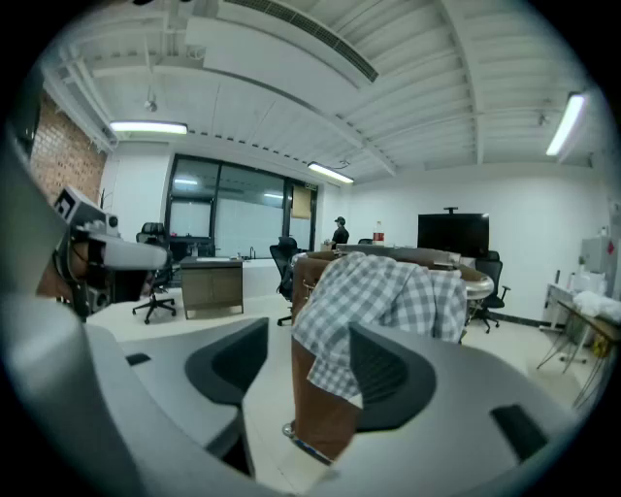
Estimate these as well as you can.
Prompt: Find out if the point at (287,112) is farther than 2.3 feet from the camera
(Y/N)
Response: Y.

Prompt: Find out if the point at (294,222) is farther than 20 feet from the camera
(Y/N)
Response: N.

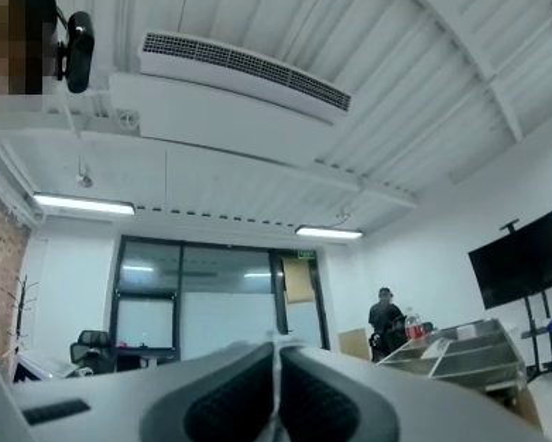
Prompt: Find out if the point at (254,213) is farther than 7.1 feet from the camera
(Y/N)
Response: Y.

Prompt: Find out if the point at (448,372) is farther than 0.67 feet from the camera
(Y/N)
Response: Y.

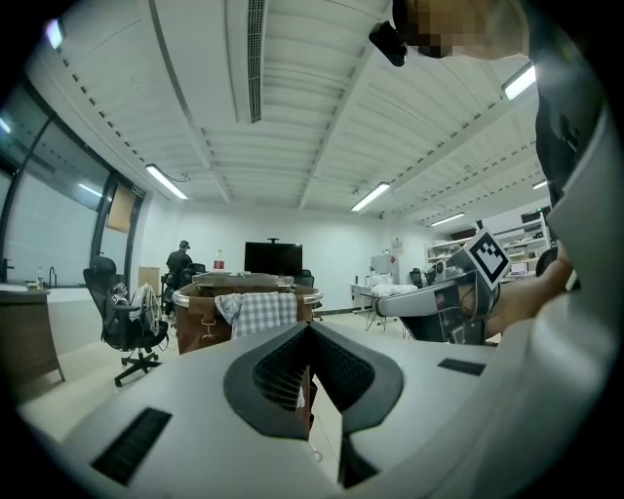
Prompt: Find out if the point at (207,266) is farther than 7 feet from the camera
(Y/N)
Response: Y.

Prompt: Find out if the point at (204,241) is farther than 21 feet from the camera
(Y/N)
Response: N.

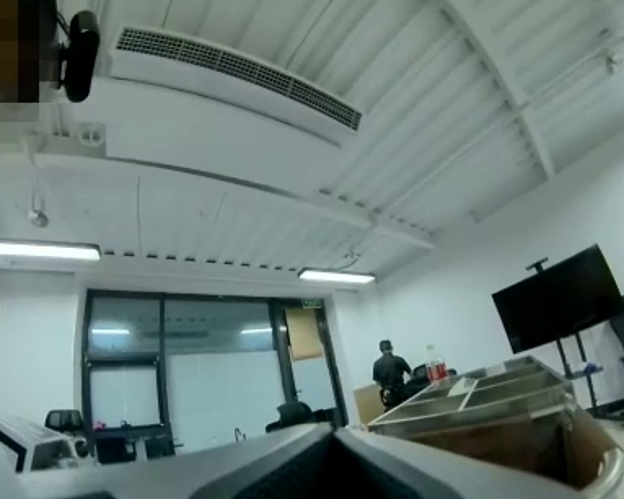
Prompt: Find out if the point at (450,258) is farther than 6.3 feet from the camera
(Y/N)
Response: Y.

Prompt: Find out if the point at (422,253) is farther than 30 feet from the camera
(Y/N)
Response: N.

